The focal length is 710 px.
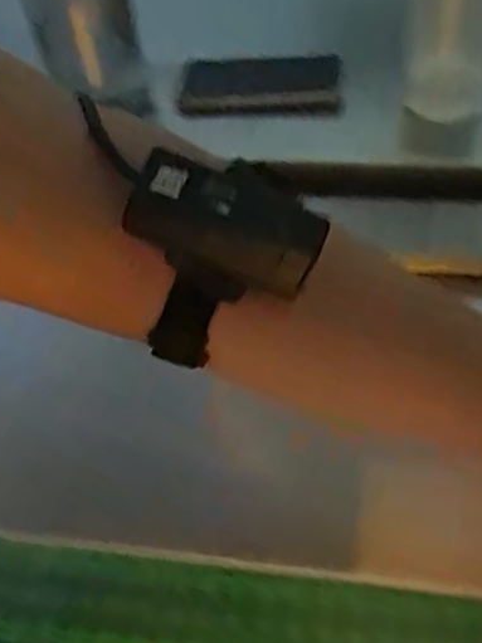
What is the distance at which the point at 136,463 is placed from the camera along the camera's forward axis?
659 millimetres

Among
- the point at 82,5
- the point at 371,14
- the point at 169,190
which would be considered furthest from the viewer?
the point at 371,14

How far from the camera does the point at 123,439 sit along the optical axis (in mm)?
660

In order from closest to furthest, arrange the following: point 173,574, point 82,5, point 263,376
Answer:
point 263,376 → point 173,574 → point 82,5

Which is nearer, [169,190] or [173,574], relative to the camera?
[169,190]

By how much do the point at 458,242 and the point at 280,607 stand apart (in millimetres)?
355

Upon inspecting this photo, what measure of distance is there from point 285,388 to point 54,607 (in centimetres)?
20.8

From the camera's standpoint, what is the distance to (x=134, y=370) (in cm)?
63.8

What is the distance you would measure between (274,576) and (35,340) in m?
0.334

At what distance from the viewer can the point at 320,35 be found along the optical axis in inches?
32.04

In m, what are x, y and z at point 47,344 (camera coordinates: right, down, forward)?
(-0.173, 0.020, 0.649)

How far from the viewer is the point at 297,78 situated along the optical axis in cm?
64.7

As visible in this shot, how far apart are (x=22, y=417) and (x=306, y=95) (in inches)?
15.41

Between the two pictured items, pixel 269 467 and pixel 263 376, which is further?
pixel 269 467

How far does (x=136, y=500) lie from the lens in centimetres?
66.7

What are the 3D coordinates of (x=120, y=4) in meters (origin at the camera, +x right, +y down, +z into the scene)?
(-0.099, -0.261, 0.588)

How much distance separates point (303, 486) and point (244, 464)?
55 mm

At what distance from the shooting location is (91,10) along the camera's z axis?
0.584 meters

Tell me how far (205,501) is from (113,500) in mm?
87

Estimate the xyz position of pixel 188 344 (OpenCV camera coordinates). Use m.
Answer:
(-0.023, 0.010, 0.316)

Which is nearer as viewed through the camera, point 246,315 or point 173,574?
point 246,315

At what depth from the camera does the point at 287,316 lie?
30.5cm

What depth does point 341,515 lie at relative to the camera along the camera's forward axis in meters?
0.602
